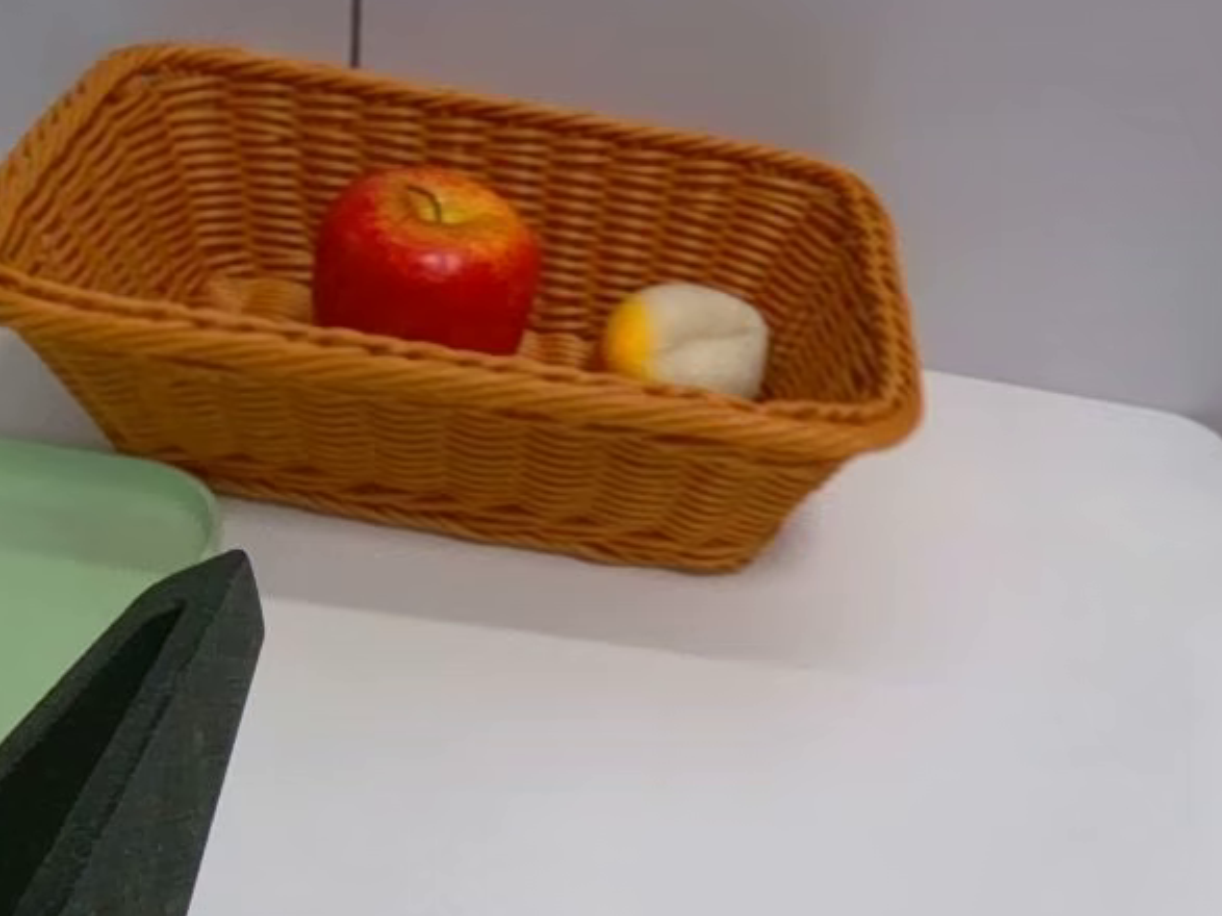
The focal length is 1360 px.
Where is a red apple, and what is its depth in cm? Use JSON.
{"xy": [423, 240], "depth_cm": 44.7}
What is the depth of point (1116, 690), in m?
0.473
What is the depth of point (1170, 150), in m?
0.539
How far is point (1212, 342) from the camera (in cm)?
59.7
